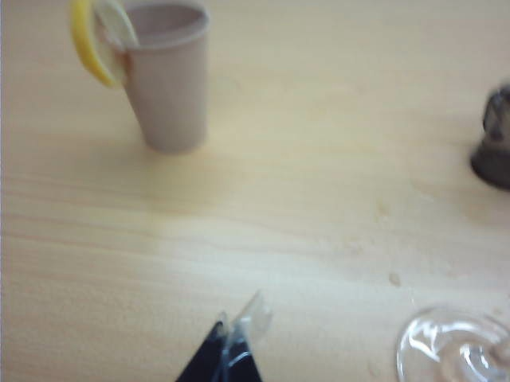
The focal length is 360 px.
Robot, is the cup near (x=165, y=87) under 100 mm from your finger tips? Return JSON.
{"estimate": false}
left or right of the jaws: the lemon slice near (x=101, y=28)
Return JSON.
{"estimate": "left"}
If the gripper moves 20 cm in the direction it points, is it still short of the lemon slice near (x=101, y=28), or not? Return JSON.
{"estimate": false}
